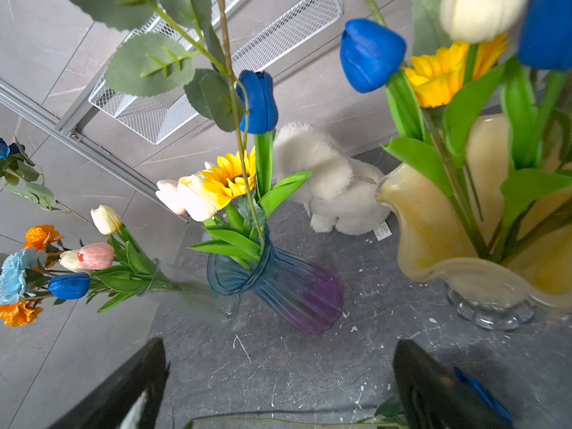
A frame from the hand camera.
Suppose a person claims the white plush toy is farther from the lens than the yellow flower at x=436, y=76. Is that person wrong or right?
Right.
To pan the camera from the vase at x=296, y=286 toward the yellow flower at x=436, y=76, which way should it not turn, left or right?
Left.
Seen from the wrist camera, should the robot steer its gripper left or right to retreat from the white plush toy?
Left.
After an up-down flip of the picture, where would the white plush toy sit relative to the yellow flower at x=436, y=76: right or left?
Left.
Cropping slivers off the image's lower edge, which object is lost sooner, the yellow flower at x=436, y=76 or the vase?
The vase.
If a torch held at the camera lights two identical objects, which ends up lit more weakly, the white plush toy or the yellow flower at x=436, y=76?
The white plush toy.
